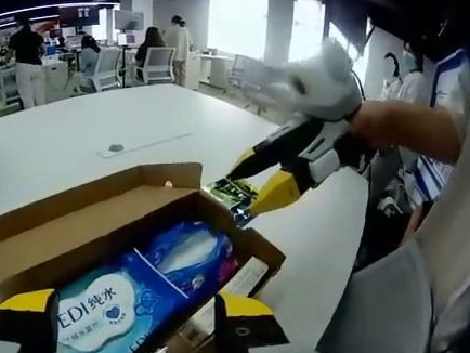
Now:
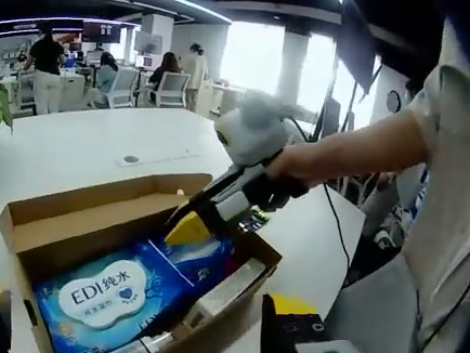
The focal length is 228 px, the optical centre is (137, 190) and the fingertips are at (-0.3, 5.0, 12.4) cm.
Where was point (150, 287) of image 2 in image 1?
[139, 303]
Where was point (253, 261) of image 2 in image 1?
[255, 262]
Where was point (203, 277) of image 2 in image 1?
[197, 287]
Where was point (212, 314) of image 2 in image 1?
[207, 333]
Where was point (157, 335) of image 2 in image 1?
out of view
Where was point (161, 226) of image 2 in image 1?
[147, 231]
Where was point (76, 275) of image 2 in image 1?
[61, 295]
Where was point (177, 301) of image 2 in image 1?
[169, 318]
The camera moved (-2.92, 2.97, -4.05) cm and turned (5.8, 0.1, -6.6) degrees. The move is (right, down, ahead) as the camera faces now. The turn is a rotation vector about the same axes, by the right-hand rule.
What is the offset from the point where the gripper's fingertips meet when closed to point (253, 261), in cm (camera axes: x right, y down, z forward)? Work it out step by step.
Same point in image 1: (255, 262)
Lens distortion: noticeable, but triangulation still works here
With the camera's turn undone = (255, 262) rotated by (-5.8, -0.1, 6.6) degrees = (249, 302)
Parallax in y = 302 − 261 = 41 px
Pixels from centre = 302 − 190 = 112 px
Depth = (focal length × move down − pixels from centre × move ahead) ÷ parallax = (228 × 2.97 − 112 × (-4.05)) ÷ 41 = (677.16 − (-453.6)) ÷ 41 = 1130.76 ÷ 41 = 27.6 cm
Right of the camera ≈ 16.1 cm
Down from the camera ≈ 9.9 cm
Offset = (right, down, depth) − fingertips = (16.1, 9.9, 27.6) − (-0.3, 5.0, 12.4) = (16.4, 4.9, 15.2) cm
Would closing now pinch that exact spot? no
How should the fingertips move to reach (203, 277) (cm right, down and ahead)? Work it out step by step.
Same point in image 1: (197, 287)
Lens distortion: noticeable, but triangulation still works here
With the camera's turn undone = (197, 287) rotated by (-5.8, -0.1, 6.6) degrees = (186, 322)
Parallax in y = 322 − 277 = 45 px
Pixels from centre = 322 − 190 = 132 px
Depth = (focal length × move down − pixels from centre × move ahead) ÷ parallax = (228 × 2.97 − 132 × (-4.05)) ÷ 45 = (677.16 − (-534.6)) ÷ 45 = 1211.76 ÷ 45 = 26.9 cm
Right of the camera ≈ 8.3 cm
Down from the camera ≈ 11.2 cm
Offset = (right, down, depth) − fingertips = (8.3, 11.2, 26.9) − (-0.3, 5.0, 12.4) = (8.6, 6.2, 14.5) cm
Would closing now pinch that exact spot? no
